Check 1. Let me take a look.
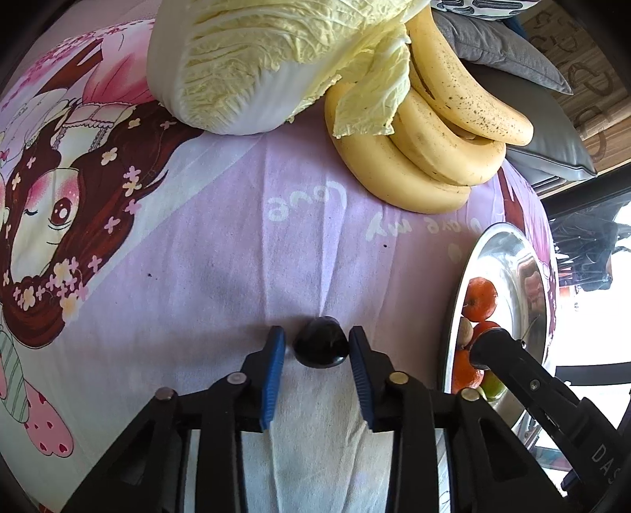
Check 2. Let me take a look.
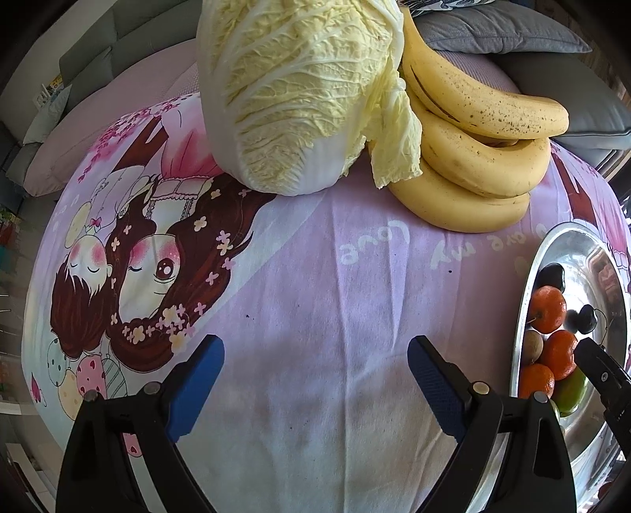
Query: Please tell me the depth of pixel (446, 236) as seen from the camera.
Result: Roughly 21.1 centimeters.
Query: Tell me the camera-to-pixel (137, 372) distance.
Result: Roughly 18.9 centimeters.
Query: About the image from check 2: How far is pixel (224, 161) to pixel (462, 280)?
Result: Best guess: 23.8 centimeters.
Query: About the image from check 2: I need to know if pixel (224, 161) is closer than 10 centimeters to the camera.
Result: No
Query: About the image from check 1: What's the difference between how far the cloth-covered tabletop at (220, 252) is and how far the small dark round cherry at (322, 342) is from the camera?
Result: 2.9 centimeters.
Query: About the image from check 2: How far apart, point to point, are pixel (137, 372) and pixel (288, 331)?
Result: That's roughly 17.7 centimeters.
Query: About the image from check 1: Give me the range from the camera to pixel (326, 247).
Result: About 16.4 centimeters.
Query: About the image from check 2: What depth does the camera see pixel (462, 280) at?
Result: Looks like 19.6 centimeters.
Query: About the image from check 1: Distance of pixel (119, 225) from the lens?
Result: 12.2 centimeters or so.
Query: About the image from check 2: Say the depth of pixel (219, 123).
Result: Maybe 14.1 centimeters.
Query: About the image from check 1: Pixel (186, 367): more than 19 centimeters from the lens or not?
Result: No
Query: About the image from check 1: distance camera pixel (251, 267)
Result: Somewhere near 14.8 centimeters.
